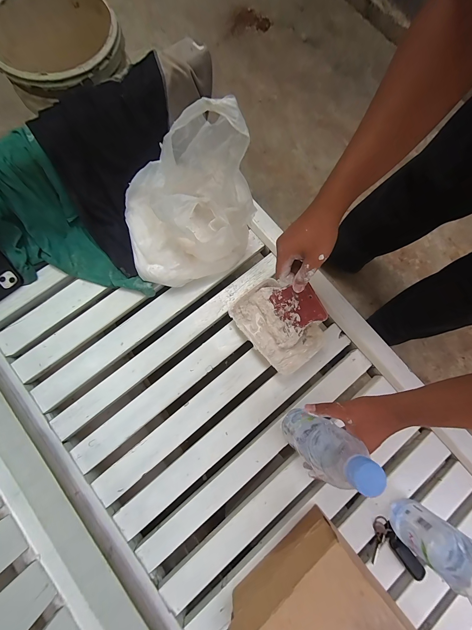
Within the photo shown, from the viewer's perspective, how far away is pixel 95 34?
78.3 cm

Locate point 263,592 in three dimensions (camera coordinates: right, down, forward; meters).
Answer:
(0.039, 0.396, 0.368)

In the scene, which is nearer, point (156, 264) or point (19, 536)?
point (19, 536)

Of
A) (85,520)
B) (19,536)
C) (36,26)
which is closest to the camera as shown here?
(19,536)

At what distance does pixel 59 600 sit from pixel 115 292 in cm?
44.0

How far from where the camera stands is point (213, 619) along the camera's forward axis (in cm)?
41.8

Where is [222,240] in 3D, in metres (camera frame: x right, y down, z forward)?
(-0.023, -0.132, 0.459)

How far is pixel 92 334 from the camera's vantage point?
1.657 ft

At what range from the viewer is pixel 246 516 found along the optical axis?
0.450 m

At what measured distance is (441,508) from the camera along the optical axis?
1.510ft

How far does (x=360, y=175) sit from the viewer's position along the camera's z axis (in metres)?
0.327

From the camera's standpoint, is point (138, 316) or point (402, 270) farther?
point (402, 270)

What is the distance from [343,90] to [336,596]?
1.661m

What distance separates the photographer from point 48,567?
313mm

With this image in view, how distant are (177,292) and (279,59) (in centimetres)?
142.3

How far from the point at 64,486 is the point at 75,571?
167 mm

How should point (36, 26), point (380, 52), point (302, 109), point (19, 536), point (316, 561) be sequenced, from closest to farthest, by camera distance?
point (19, 536) < point (316, 561) < point (36, 26) < point (302, 109) < point (380, 52)

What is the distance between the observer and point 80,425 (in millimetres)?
472

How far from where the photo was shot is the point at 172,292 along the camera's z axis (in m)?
0.529

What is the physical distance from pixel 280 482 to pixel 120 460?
0.292m

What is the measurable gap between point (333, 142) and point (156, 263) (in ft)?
3.493

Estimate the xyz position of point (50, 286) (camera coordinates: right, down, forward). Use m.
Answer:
(-0.378, -0.058, 0.526)

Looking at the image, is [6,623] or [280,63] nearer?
[6,623]
